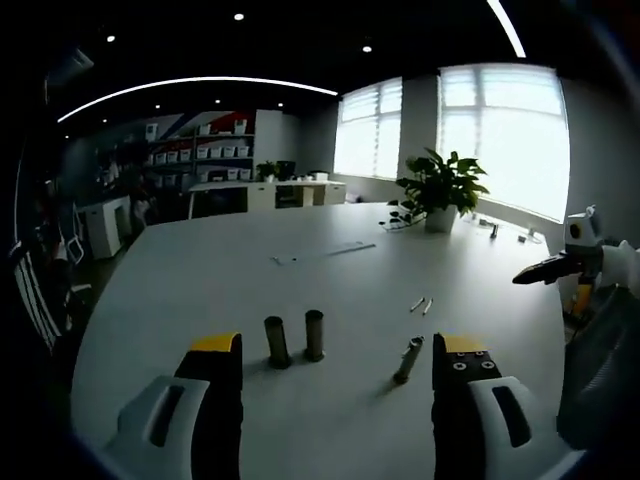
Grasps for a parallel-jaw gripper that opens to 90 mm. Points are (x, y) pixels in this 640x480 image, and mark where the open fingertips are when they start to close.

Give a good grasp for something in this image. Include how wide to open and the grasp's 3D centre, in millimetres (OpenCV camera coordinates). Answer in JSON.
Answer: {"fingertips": [[258, 344], [295, 340]], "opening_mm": 41, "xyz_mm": [-61, 106, 205]}

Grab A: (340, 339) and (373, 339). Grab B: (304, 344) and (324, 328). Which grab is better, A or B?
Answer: B

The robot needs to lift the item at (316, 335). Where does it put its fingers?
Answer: [[296, 335], [332, 336]]

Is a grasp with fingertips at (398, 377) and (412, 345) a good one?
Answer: Yes

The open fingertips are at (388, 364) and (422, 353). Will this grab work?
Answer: Yes

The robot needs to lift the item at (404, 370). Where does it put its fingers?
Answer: [[400, 348], [414, 375]]

